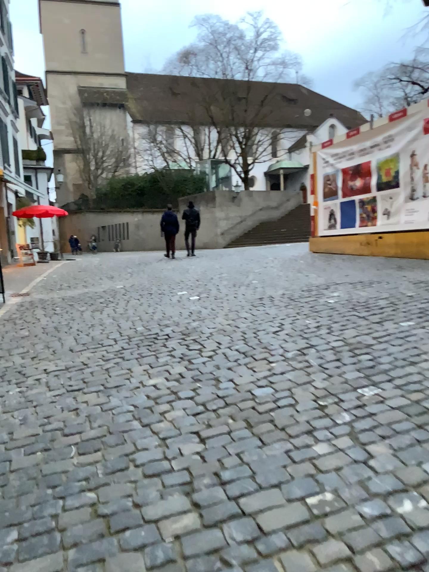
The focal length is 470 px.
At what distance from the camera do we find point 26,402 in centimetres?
345

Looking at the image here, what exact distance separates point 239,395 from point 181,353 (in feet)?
3.72

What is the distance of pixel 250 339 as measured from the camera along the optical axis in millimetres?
4414

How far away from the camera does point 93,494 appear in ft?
7.32

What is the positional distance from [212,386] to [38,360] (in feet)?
6.49

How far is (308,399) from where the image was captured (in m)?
3.03

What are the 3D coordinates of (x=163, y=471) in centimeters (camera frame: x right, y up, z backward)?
(-25, -96, -237)

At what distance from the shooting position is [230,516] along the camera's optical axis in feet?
6.46

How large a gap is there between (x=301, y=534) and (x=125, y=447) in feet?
3.88

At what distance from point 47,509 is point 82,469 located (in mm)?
333

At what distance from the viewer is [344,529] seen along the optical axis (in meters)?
1.83

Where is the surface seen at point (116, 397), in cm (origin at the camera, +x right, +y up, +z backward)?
(-69, -84, -338)

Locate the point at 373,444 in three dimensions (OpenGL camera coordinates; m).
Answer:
(0.82, -0.84, -2.42)

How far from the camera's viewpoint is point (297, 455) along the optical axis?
7.84ft

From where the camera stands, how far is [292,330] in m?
4.53

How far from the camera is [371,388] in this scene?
10.2ft

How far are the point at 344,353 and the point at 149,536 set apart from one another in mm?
2357

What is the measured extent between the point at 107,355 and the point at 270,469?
248 cm
